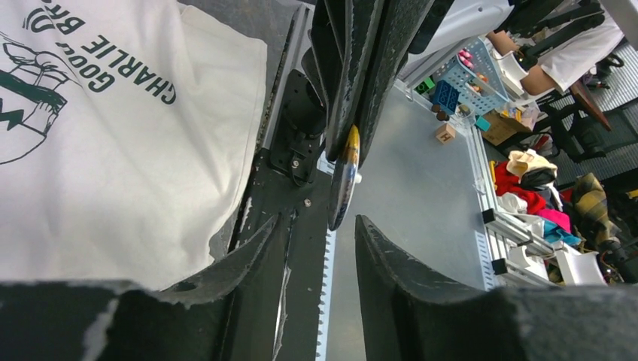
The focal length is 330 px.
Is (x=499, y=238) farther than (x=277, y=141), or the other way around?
(x=499, y=238)

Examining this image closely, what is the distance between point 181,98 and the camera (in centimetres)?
37.3

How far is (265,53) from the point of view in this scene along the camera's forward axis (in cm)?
50.6

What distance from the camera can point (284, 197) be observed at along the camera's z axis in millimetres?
413

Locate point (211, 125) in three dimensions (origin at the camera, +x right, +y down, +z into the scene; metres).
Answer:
(-0.135, -0.068, 0.391)

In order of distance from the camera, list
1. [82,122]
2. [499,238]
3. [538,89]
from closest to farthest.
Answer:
[82,122] → [499,238] → [538,89]

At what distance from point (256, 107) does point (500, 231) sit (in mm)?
575

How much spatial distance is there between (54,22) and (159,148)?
168mm

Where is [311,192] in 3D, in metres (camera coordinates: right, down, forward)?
(-0.017, 0.014, 0.441)

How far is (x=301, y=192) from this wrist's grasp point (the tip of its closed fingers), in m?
0.283

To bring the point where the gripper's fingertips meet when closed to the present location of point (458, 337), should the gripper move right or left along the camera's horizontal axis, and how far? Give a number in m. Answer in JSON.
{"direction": "right", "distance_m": 0.020}

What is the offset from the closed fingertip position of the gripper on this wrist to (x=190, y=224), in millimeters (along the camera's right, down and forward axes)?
(-131, 24, 173)

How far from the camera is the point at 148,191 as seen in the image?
307 millimetres

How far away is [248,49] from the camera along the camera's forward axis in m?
0.488

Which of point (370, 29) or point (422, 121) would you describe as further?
point (422, 121)

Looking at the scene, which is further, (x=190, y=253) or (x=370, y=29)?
(x=190, y=253)

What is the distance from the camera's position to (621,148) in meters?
3.135

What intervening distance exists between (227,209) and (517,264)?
608 mm

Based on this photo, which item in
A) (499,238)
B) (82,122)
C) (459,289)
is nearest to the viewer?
(459,289)

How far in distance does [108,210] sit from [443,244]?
1.629 feet

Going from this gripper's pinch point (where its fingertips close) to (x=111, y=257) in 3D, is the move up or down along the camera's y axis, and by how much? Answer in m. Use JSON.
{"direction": "down", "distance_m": 0.044}

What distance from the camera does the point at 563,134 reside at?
3.320m

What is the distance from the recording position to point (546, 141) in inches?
138.49

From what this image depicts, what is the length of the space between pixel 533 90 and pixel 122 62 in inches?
55.53

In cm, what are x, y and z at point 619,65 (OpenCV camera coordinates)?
(325.8, -127.7, 355.8)

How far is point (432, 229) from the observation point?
569 millimetres
